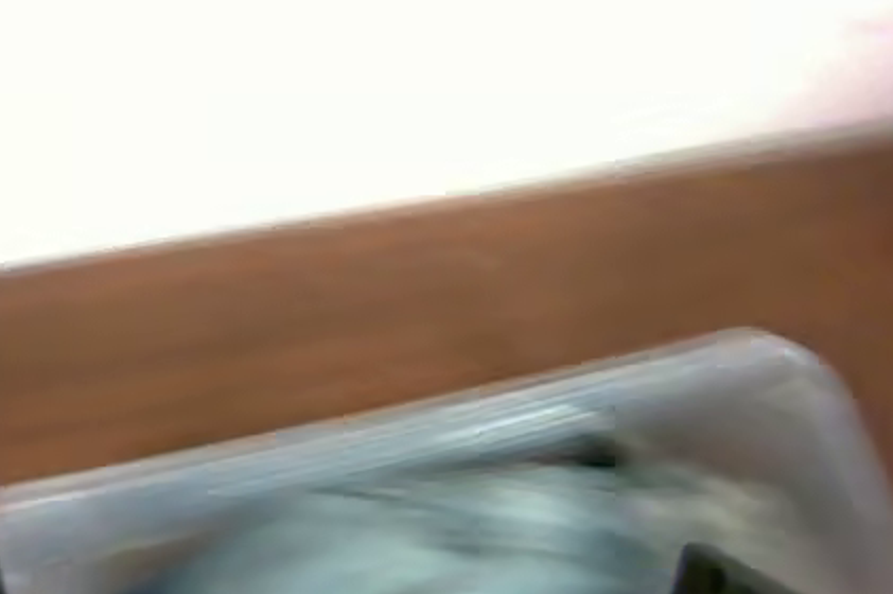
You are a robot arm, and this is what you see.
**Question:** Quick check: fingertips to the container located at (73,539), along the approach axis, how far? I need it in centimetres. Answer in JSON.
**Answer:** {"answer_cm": 21.4}

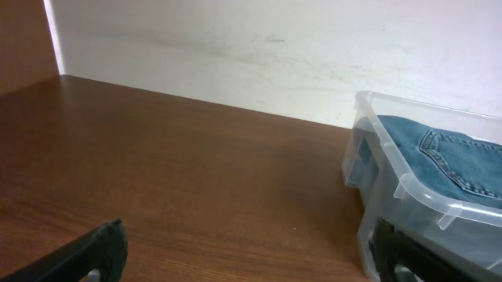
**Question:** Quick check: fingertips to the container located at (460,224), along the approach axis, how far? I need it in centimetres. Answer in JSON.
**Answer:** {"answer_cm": 8.2}

